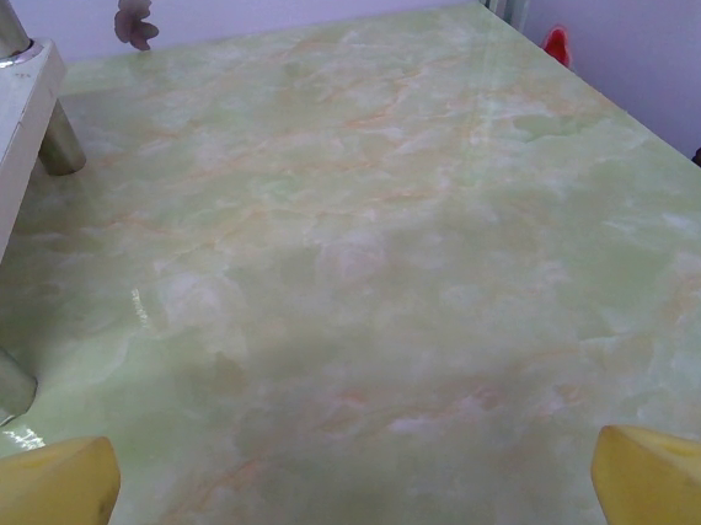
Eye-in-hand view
(1) The surface at (321, 263) is how far from the camera? Tell me briefly.
Solution: 0.223 metres from the camera.
(2) Distance of the surface at (14, 401) relative to the surface at (674, 92)? Tell me briefly.
Solution: 0.394 metres or so.
(3) Tell me the distance between the surface at (303, 51) and the surface at (321, 263). Tell me briefly.
Solution: That's roughly 0.230 metres.
(4) Of the surface at (600, 97) and the surface at (175, 1), is the latter farther from the camera? Yes or no?
Solution: yes
